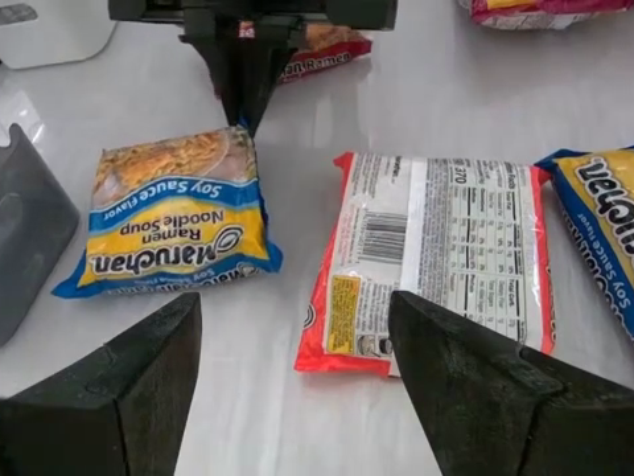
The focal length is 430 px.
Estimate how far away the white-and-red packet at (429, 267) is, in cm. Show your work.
Physical size ≈ 10.7 cm
Edge pixels: (322, 262), (549, 273)
Size in pixels = √((549 - 322)² + (273 - 262)²) = 227 px
Depth = focal length × physical size / size in pixels = 430 × 10.7 / 227 = 20.3 cm
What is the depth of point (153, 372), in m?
0.072
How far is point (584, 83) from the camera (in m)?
0.289
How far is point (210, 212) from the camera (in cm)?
26.1
